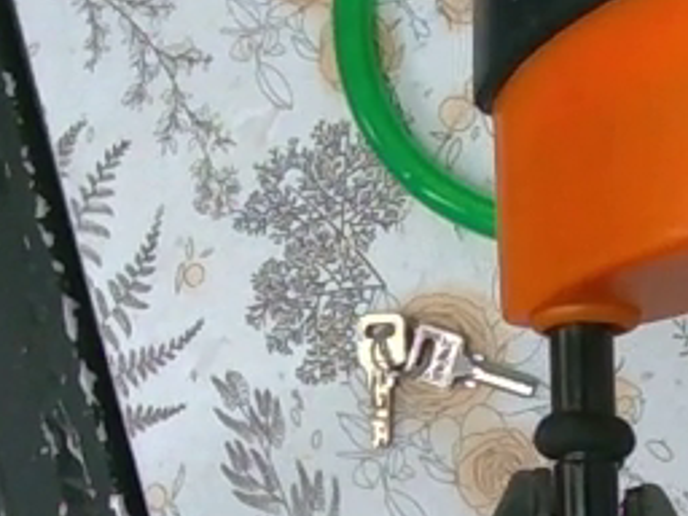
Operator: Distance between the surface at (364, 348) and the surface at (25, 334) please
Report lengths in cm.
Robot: It's about 12.6 centimetres.
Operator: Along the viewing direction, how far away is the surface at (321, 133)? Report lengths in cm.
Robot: 39.5 centimetres or so.
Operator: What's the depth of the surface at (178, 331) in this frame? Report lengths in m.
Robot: It's roughly 0.399 metres from the lens.
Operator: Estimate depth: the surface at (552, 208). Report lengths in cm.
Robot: Approximately 11.4 centimetres.
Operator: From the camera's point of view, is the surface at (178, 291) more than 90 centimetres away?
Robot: No
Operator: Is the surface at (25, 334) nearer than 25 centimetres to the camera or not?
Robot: No
